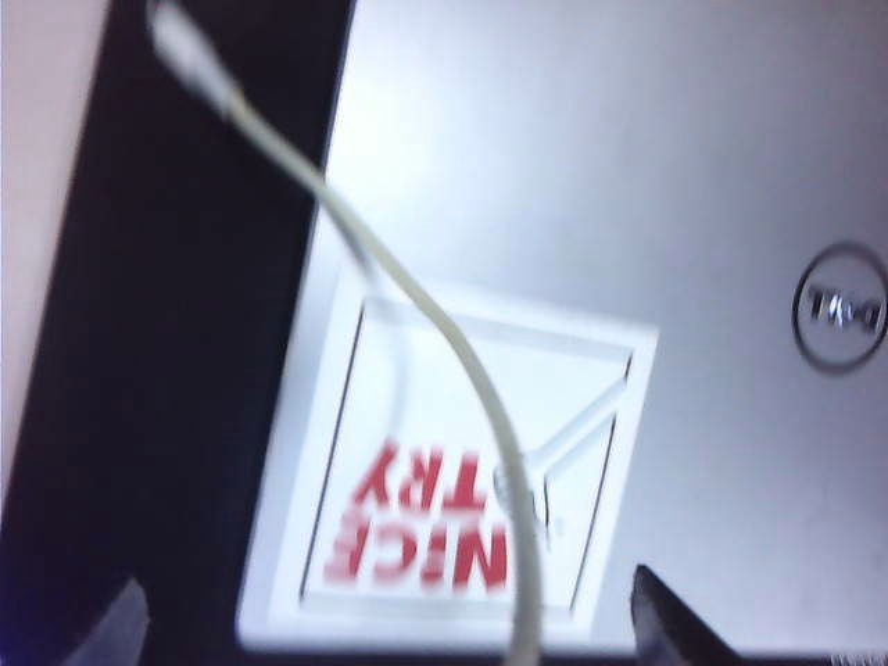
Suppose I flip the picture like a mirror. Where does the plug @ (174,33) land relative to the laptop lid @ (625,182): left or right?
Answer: Right
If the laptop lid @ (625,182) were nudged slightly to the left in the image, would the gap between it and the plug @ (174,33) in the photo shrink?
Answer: Yes
